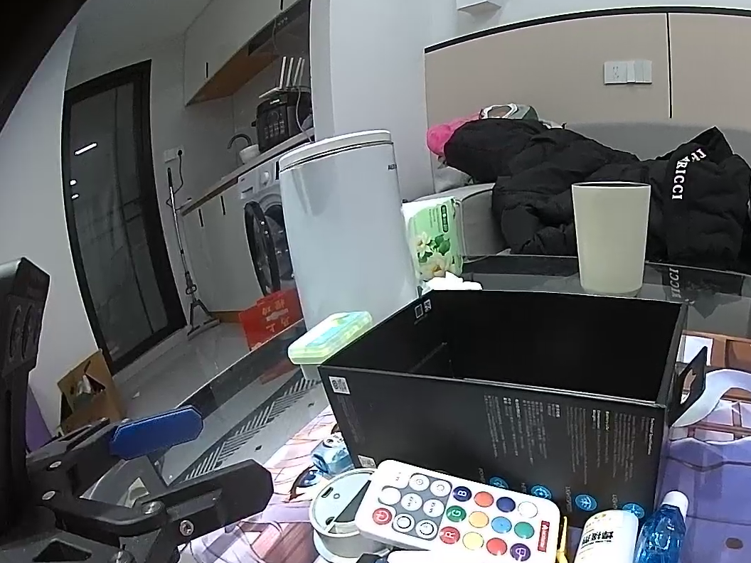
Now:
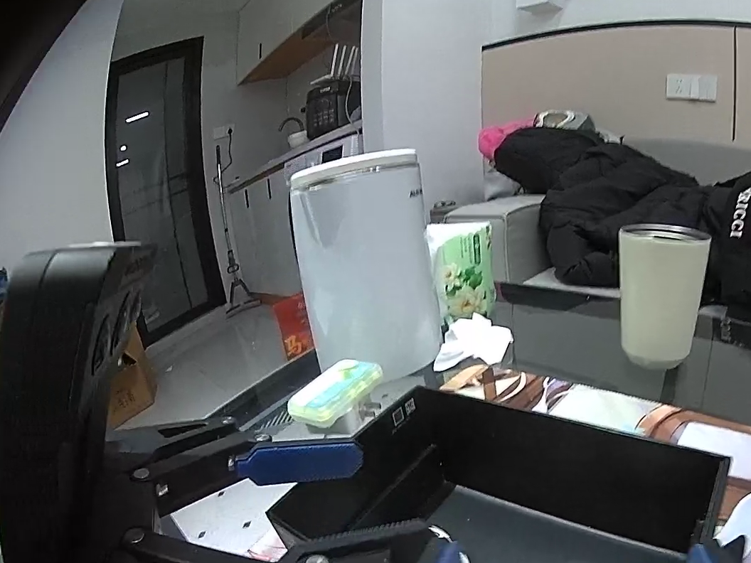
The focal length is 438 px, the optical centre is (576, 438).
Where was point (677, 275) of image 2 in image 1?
[625, 215]
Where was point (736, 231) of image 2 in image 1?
[677, 194]
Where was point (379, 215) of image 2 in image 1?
[362, 185]
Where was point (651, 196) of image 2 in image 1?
[596, 174]
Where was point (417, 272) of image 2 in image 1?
[395, 237]
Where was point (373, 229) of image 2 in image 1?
[358, 197]
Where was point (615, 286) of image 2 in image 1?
[568, 252]
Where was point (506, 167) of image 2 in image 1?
[456, 160]
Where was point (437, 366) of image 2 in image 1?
hidden
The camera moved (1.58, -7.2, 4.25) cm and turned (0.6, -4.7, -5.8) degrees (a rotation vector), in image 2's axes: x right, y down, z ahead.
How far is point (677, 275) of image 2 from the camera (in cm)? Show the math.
Same point in image 1: (625, 215)
Lens distortion: too large to triangulate
Estimated depth ≈ 35.6 cm
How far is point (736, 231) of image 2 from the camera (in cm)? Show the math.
Same point in image 1: (677, 194)
Lens distortion: too large to triangulate
Estimated depth ≈ 69.5 cm
